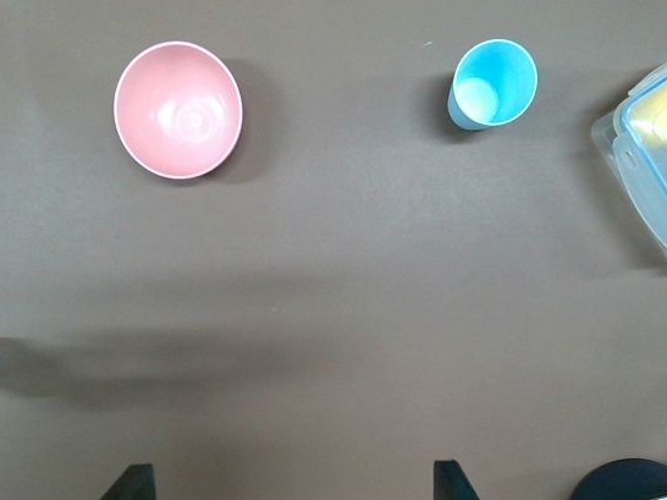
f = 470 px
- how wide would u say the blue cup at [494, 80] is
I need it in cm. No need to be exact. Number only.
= 9
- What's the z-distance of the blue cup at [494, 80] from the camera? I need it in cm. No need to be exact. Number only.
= 49
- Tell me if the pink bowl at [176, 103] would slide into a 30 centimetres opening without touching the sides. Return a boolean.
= True
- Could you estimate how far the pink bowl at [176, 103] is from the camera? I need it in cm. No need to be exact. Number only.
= 51
